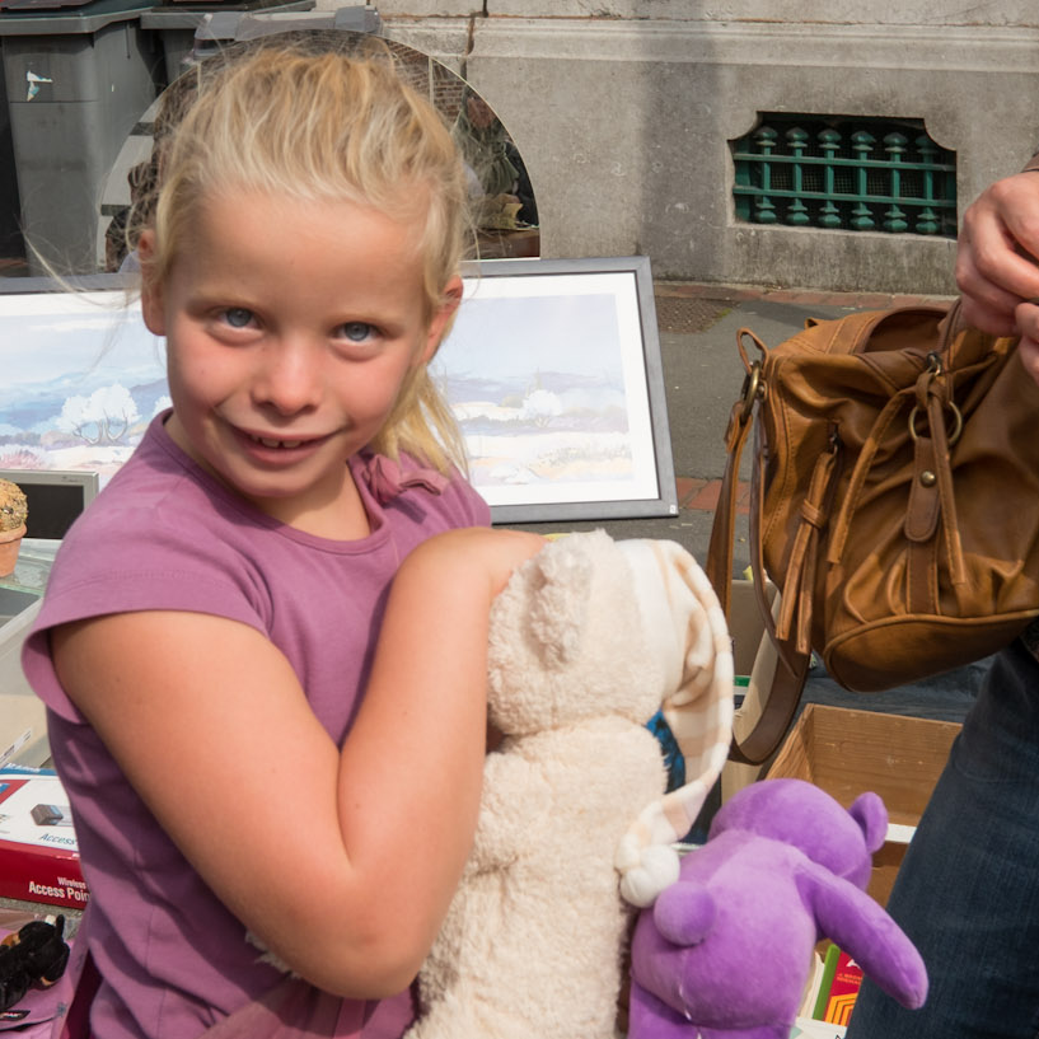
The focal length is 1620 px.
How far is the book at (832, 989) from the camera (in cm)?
259.4
